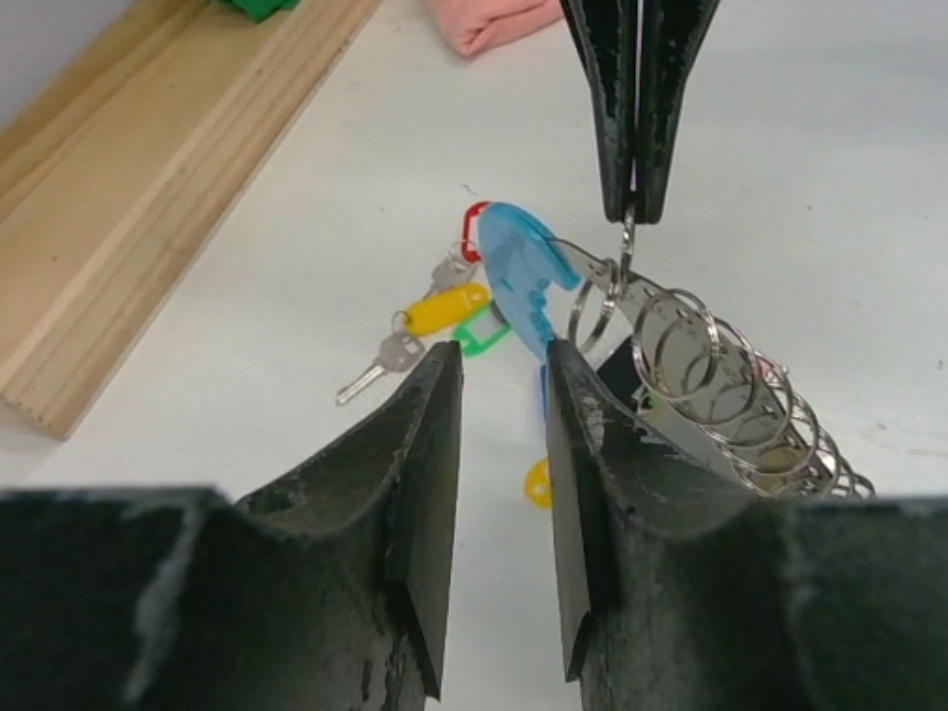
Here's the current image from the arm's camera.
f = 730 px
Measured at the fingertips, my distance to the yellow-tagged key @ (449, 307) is 247 millimetres.
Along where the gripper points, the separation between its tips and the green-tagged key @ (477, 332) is 134 millimetres.
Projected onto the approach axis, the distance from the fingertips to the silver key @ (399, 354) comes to 128 millimetres.
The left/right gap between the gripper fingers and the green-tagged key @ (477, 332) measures 15 millimetres left.
